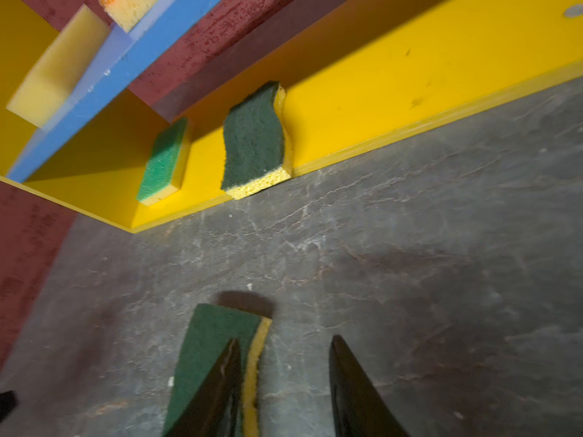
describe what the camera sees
A gripper is over a dark grey surface with a green and yellow sponge on it, near a yellow shelf-like unit with a blue panel that holds more sponges.
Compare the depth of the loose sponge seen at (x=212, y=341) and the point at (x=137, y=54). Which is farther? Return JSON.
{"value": "loose sponge seen at (x=212, y=341)"}
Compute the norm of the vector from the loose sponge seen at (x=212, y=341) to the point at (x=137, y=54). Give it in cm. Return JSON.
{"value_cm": 17.4}
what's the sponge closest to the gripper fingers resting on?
the dark grey surface
